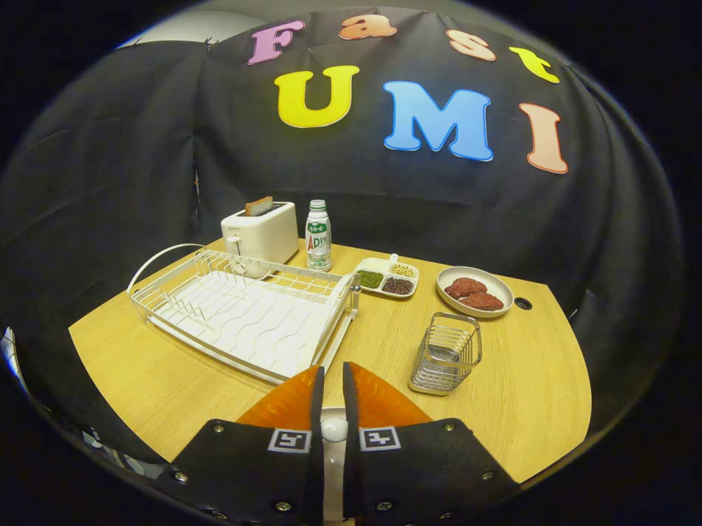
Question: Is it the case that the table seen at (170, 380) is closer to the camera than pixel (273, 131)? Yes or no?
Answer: Yes.

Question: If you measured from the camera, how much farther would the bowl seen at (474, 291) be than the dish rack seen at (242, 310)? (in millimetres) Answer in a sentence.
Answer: The camera's distance to the bowl seen at (474, 291) is greater than its distance to the dish rack seen at (242, 310) by 96 millimeters.

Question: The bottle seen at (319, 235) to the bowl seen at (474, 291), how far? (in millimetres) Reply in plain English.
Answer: Straight-line distance, the bottle seen at (319, 235) to the bowl seen at (474, 291): 400 millimeters.

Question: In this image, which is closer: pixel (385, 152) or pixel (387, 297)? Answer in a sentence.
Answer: Pixel (385, 152) and pixel (387, 297) differ in depth, and the closer of them is pixel (387, 297).

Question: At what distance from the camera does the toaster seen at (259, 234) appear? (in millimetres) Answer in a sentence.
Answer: The toaster seen at (259, 234) is at a depth of 496 millimeters.

